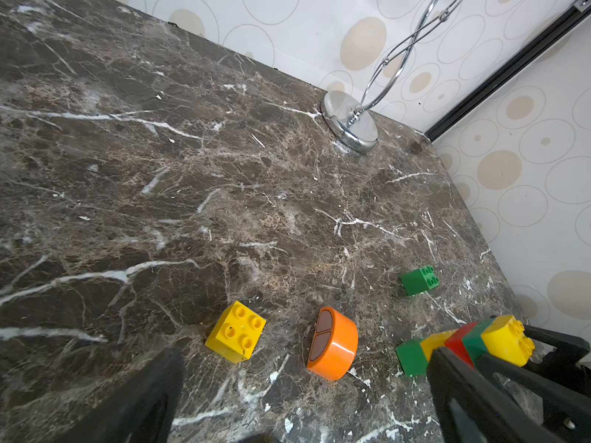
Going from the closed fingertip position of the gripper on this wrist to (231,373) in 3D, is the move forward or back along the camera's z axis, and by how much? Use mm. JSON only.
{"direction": "forward", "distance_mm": 123}

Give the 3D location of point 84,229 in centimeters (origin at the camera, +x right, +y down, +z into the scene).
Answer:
(-17.5, 0.7, 21.3)

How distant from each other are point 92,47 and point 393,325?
1.631 ft

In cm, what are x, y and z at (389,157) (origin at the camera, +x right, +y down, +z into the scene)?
(22.1, -14.0, 57.1)

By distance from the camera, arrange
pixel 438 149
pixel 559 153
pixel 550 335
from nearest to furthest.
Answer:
1. pixel 550 335
2. pixel 559 153
3. pixel 438 149

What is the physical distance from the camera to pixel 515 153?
2.159 feet

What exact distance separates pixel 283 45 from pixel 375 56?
0.221 m

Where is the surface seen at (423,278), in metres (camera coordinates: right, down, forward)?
(0.192, 0.079, 0.362)

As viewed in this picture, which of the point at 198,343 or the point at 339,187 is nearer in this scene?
the point at 198,343

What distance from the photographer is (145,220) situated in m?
0.240

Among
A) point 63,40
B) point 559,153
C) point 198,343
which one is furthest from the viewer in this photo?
point 559,153

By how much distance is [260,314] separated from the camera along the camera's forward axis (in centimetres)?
25.4

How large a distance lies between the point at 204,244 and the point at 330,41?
479 millimetres

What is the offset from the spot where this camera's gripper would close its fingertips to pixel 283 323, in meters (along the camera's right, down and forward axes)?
(-0.016, 0.050, 0.167)

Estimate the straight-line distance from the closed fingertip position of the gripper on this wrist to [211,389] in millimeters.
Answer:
154

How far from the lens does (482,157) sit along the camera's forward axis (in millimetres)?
721

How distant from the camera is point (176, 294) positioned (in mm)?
224

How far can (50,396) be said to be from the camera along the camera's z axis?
0.163m

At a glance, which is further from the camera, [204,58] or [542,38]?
[542,38]

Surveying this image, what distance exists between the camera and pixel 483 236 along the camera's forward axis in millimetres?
644

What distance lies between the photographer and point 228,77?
399mm

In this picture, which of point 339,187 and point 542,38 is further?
point 542,38

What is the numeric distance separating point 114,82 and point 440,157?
0.875 meters

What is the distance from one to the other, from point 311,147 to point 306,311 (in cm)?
26.3

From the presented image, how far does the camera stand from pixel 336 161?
44.9cm

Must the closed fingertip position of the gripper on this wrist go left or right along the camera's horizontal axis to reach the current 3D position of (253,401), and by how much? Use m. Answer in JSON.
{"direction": "left", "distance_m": 0.039}

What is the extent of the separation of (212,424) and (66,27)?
417 mm
